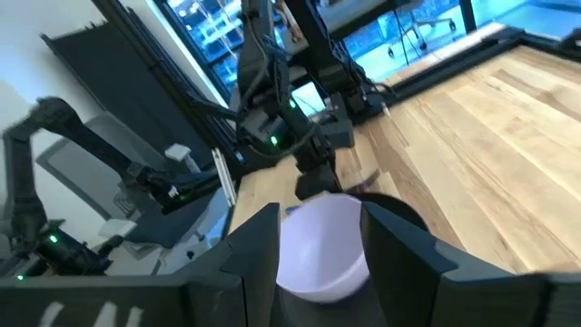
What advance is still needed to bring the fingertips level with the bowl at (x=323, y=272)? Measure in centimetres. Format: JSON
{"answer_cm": 23.4}
